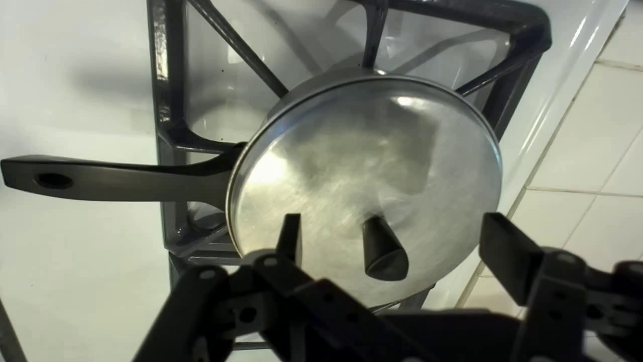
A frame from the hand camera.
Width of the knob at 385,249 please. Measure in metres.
Approx. 0.021 metres.
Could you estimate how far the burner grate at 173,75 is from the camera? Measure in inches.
Approx. 9.6 inches.
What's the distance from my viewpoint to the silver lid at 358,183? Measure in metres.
Approx. 0.193 metres.
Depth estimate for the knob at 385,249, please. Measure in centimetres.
Approx. 18.3 centimetres.
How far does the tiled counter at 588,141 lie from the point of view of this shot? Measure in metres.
Approx. 0.324 metres.
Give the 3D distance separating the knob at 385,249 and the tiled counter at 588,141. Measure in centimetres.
Approx. 25.7 centimetres.
